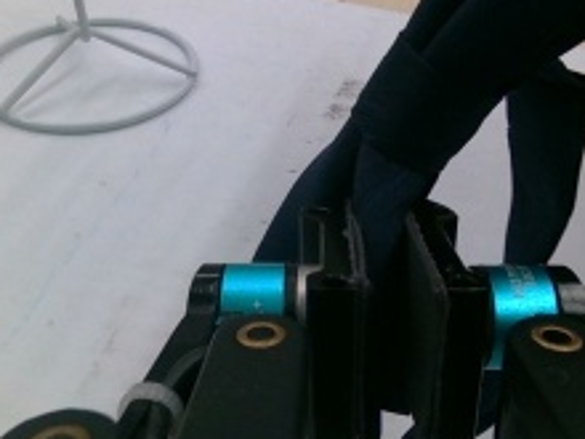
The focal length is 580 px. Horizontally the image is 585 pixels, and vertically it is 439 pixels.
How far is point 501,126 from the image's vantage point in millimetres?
362

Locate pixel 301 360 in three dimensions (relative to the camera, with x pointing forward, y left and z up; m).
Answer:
(0.068, -0.001, -0.017)

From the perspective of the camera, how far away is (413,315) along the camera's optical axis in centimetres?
8.7

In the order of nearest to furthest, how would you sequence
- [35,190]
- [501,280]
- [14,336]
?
[501,280] → [14,336] → [35,190]

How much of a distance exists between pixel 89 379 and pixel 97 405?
0.01m

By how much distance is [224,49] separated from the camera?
0.41 meters

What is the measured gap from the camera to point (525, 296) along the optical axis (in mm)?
78

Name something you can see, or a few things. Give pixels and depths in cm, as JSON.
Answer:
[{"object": "dark navy cloth", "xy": [495, 46], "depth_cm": 7.6}]

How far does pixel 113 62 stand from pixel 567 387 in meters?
0.38

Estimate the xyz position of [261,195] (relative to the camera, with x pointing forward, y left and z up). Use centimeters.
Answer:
(30.3, 1.6, 1.2)

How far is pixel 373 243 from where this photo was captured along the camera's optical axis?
92mm

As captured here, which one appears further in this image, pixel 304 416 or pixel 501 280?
pixel 501 280

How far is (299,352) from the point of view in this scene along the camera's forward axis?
6.9cm

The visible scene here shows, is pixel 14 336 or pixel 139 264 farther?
pixel 139 264

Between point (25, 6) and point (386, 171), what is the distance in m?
0.44

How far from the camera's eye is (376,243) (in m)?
0.09

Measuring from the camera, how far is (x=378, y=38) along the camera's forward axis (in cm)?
43.5

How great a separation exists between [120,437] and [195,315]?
1.00 inches
